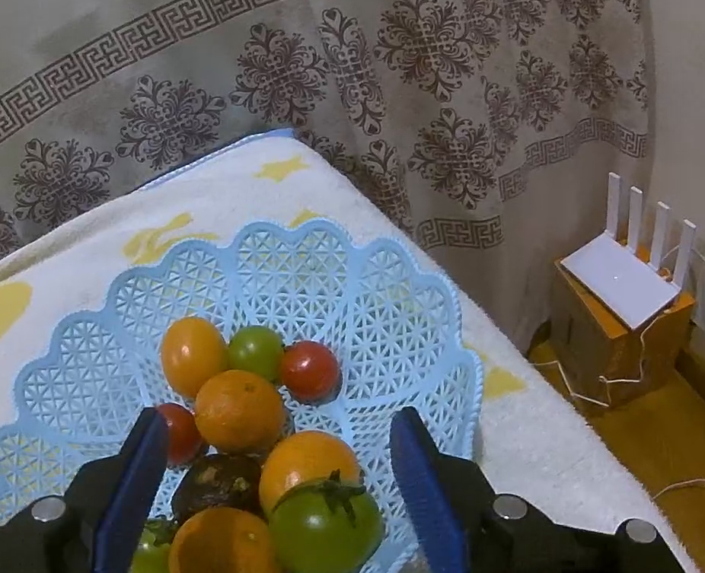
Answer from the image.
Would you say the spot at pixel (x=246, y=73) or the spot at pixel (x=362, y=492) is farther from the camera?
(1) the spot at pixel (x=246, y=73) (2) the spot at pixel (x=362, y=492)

(1) the spot at pixel (x=246, y=73)

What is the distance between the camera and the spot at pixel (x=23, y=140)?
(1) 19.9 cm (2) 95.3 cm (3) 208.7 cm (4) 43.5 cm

(4) 43.5 cm

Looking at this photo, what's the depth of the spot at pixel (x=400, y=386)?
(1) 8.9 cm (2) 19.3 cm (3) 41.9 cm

(2) 19.3 cm

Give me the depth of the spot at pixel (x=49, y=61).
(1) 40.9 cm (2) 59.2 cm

(1) 40.9 cm

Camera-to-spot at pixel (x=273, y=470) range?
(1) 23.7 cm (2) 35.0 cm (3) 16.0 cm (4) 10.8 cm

(3) 16.0 cm

